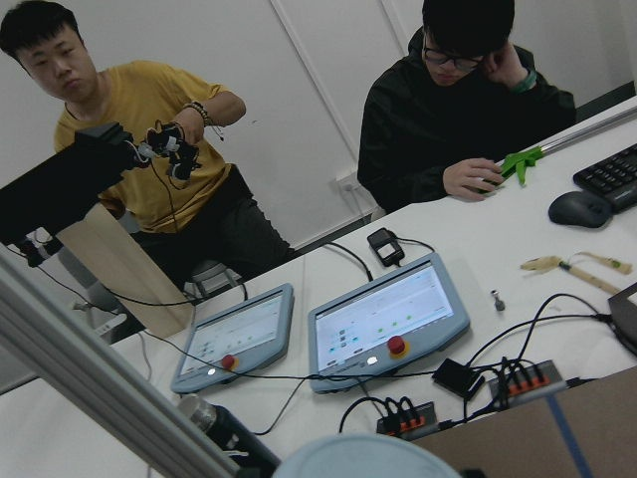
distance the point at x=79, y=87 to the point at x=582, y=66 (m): 2.12
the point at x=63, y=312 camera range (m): 0.43
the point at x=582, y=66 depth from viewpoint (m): 2.14
